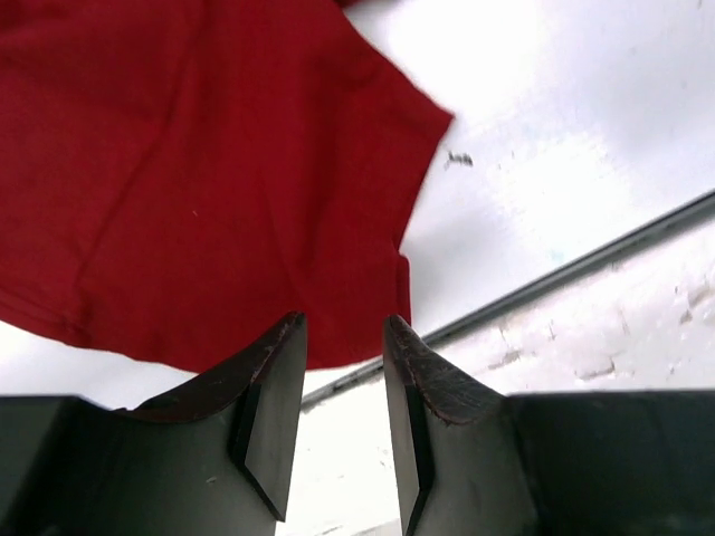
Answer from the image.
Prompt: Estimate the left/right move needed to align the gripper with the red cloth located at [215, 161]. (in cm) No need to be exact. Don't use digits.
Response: Left: six centimetres.

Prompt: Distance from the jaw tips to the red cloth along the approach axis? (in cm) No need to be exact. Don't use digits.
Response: Nine centimetres.

